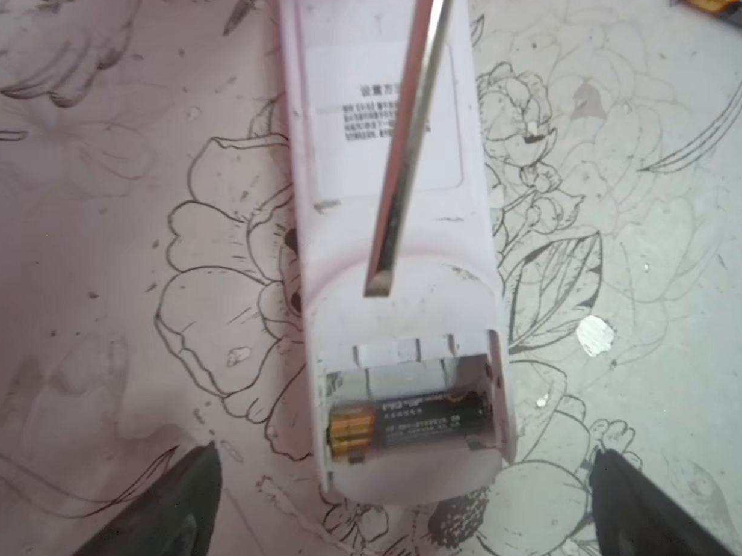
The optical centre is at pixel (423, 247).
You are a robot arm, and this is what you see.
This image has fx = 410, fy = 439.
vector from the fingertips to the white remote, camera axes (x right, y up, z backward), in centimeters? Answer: [-1.6, 7.5, -2.0]
